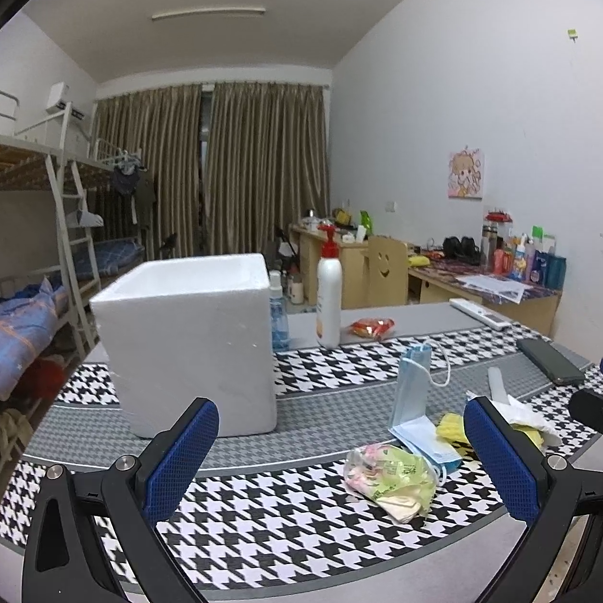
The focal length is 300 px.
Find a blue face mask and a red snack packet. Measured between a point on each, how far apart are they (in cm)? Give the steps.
Blue face mask: at (411, 426), depth: about 30.3 cm
Red snack packet: at (368, 328), depth: about 53.0 cm
Gap across the image: about 10.1 cm
Depth gap = 53.0 - 30.3 = 22.7 cm
Distance = sqrt(gap across the image^2 + depth gap^2) = sqrt(10.1^2 + 22.7^2) = 24.8 cm
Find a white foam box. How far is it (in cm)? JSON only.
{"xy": [184, 328], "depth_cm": 22.7}
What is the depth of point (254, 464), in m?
0.249
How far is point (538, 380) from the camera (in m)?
0.393
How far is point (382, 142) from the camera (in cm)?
235.8
